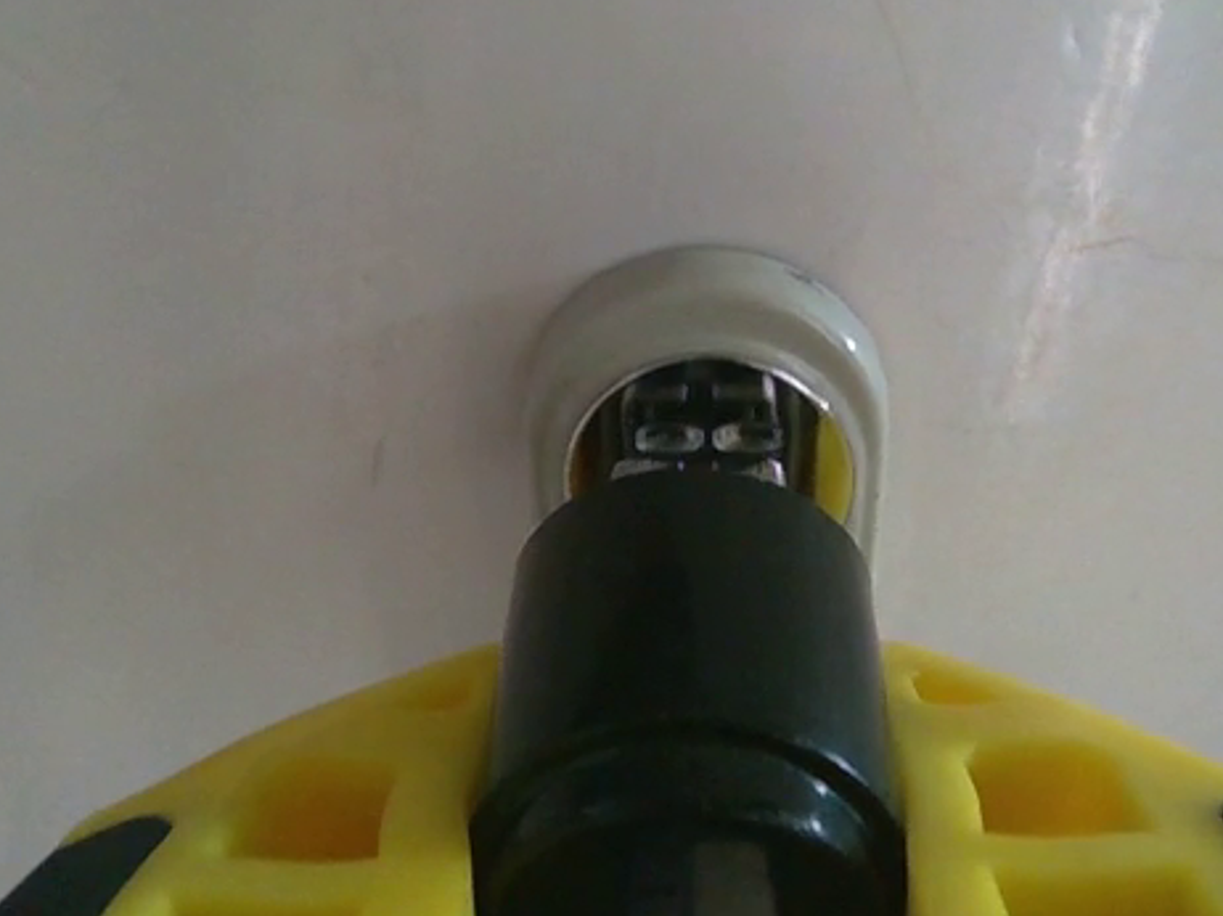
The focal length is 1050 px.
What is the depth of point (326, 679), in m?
0.123
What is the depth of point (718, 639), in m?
0.062
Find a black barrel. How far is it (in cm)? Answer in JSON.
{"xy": [692, 787], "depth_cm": 5.6}
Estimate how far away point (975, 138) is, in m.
0.098
